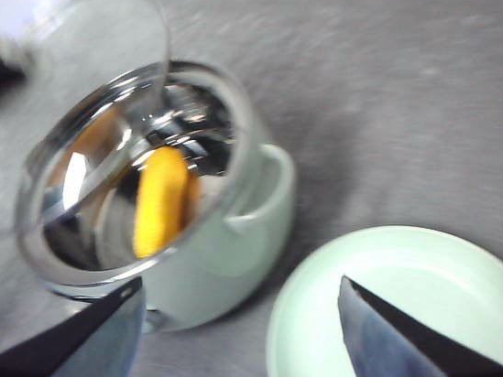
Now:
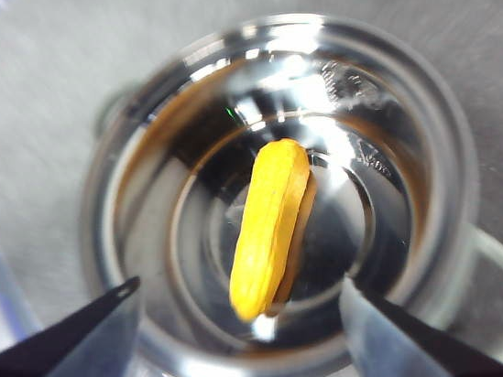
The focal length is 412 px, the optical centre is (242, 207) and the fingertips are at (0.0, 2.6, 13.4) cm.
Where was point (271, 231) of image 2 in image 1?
[158, 201]
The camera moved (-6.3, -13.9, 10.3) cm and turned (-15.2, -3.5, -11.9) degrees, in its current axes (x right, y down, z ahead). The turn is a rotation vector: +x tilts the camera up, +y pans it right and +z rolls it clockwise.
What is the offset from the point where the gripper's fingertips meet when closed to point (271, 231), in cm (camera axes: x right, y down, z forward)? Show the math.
Match in image 1: (158, 201)
Lens distortion: small
Corrected for the turn = (158, 201) rotated by (15.2, 3.5, 11.9) degrees = (195, 74)
Shift in y = 74 − 231 = -157 px
Pixels from centre = 74 − 207 = -133 px
Depth = (focal length × move down − pixels from centre × move ahead) / shift = (412 × (-13.9) − (-133) × 10.3) / (-157) = (-5726.8 − (-1369.9)) / (-157) = -4356.9 / (-157) = 27.8 cm
Right of the camera = (x − centre x) × depth / focal length = (271 − 242) × 27.8 / 412 = 2.0 cm
Down from the camera = (y − centre y) × depth / focal length = (231 − 207) × 27.8 / 412 = 1.6 cm
From the fingertips = (right, down, depth) − fingertips = (2.0, 1.6, 27.8) − (0.0, 2.6, 13.4) = (2.0, -1.0, 14.4) cm
Between the fingers? no
